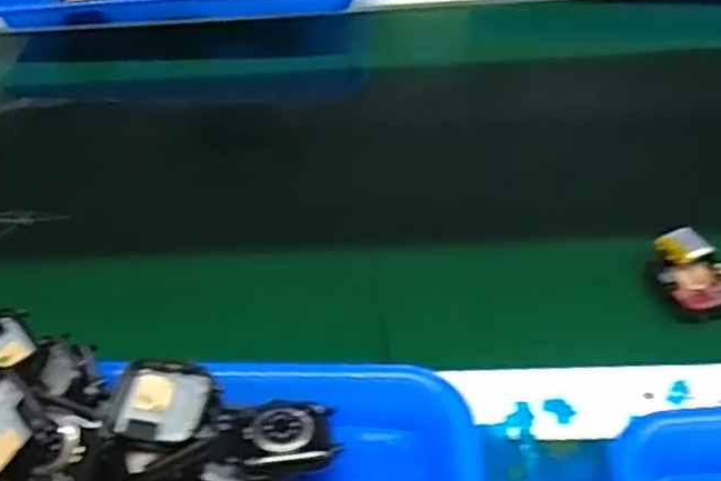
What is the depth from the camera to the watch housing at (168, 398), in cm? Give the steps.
Opposite edges: (112, 399), (213, 399)
Actual size across the view ≈ 4.3 cm
Apparent size = 213 - 112 = 101 px
Focal length ≈ 810 px
Distance from the camera = focal length · actual size / apparent size = 810 · 4.3 / 101 = 34.5 cm
